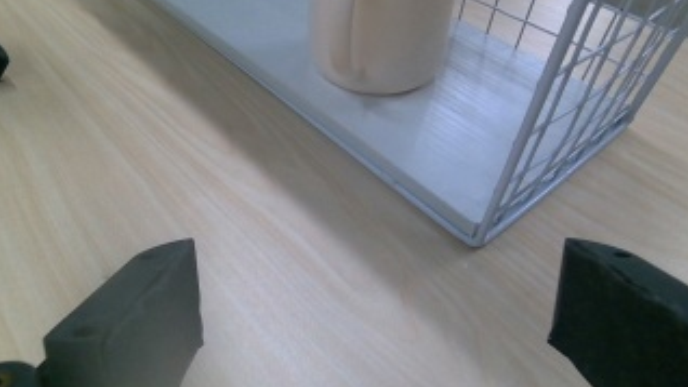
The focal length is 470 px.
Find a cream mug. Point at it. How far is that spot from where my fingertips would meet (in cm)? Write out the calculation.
Where the fingertips would meet: at (373, 262), depth ≈ 11.2 cm
Cream mug: at (379, 16), depth ≈ 23.9 cm
Ahead = object depth - fingertip depth = 23.9 - 11.2 = 12.7 cm
Right of the fingertips ≈ 1.3 cm
Down from the fingertips ≈ -11.8 cm
Straight-line distance = √(ahead² + right² + down²) = √(12.7² + 1.3² + (-11.8)²) = 17.4 cm
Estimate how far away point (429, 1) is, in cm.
24.0
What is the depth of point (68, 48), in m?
0.331
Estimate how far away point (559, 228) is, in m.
0.240
